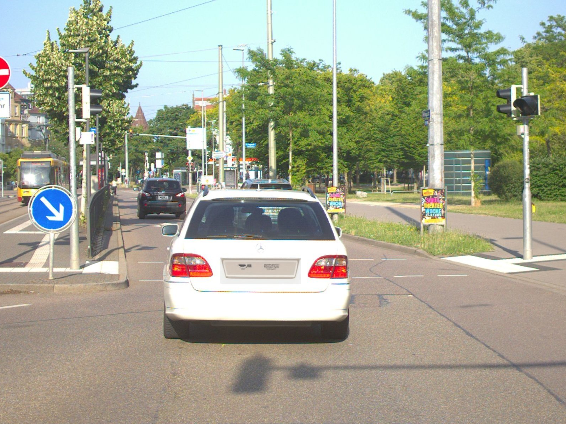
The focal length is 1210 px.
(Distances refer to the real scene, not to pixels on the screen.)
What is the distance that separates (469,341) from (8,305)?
19.0ft

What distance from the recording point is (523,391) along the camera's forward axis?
8.74 metres

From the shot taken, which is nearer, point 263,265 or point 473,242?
point 263,265

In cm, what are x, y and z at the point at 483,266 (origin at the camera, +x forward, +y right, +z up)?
(2085, 346, -94)

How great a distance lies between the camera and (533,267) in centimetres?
2005

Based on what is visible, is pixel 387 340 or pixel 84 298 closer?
pixel 387 340

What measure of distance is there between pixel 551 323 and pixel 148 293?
639cm

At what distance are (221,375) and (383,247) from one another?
1711 cm

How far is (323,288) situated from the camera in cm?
1049

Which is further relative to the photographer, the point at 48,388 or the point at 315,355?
the point at 315,355

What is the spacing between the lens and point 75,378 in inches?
366

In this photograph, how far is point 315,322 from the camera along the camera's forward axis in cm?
1051

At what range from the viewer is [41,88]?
33.5m

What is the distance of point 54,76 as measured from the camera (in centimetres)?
3336

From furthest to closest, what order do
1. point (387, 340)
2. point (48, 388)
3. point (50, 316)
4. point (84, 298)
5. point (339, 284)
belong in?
point (84, 298), point (50, 316), point (387, 340), point (339, 284), point (48, 388)

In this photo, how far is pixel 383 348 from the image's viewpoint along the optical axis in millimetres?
11051

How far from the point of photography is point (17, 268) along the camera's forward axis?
66.0 ft

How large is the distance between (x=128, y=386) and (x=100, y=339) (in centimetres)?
272

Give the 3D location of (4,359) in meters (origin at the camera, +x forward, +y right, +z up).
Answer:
(10.25, -2.35, -1.24)

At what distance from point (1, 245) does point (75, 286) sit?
336 inches

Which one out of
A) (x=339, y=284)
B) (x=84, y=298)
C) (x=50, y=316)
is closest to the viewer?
(x=339, y=284)

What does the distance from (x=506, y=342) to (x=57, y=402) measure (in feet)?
15.6

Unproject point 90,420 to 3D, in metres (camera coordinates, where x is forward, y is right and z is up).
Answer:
(7.59, -1.20, -1.30)
